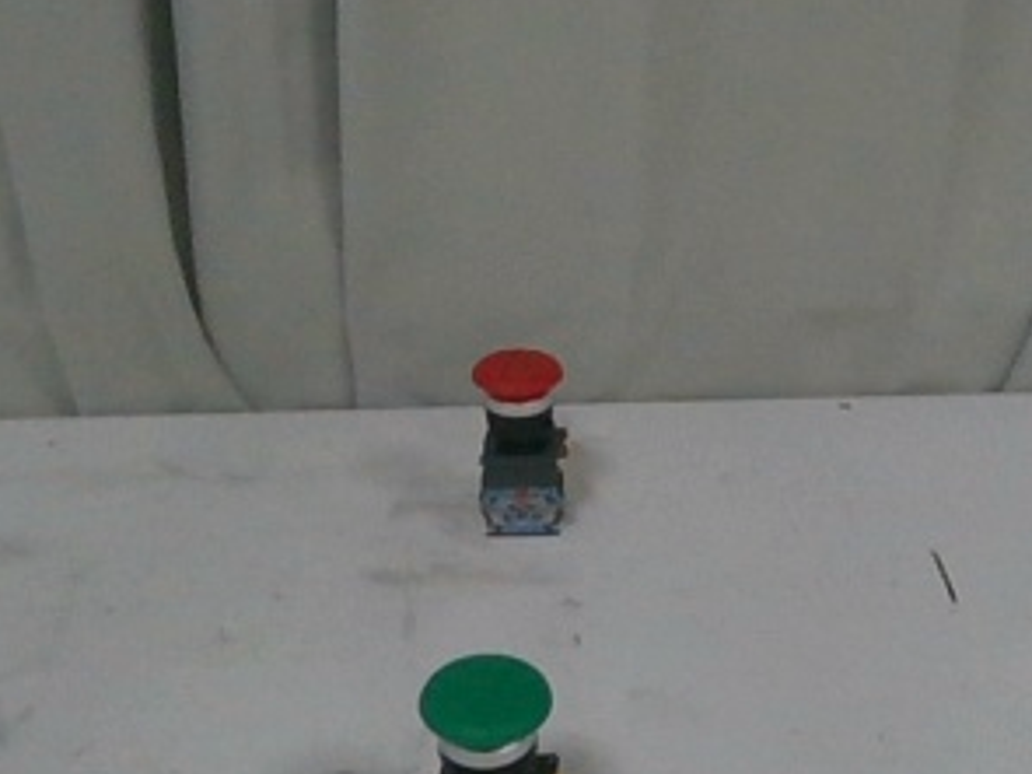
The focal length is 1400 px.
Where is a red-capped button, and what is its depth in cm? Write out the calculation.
Pixel: (519, 372)
Opposite edges: (474, 374), (561, 374)
Apparent span = 561 - 474 = 87 px
Real span ~ 3.6 cm
Distance = focal length * real span / apparent span = 1400 * 3.6 / 87 = 57.9 cm
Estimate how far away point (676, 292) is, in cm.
67.1
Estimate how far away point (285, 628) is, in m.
0.555
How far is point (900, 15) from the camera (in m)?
0.592
